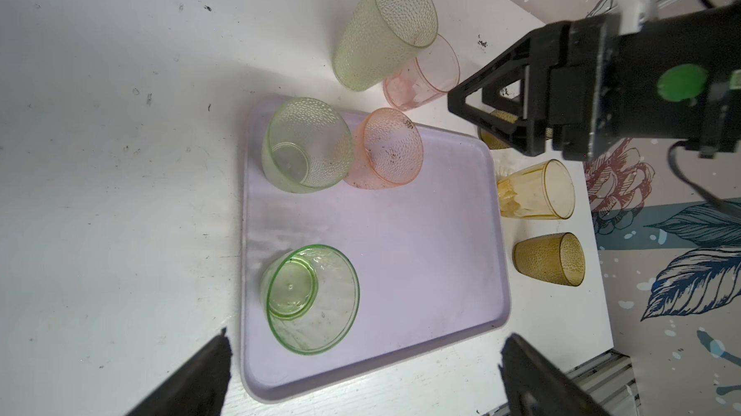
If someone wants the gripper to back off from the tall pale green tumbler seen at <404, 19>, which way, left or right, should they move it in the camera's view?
left
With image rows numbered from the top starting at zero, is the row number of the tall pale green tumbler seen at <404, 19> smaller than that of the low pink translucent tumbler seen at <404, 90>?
yes
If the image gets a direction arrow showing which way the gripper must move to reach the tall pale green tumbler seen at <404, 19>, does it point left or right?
right
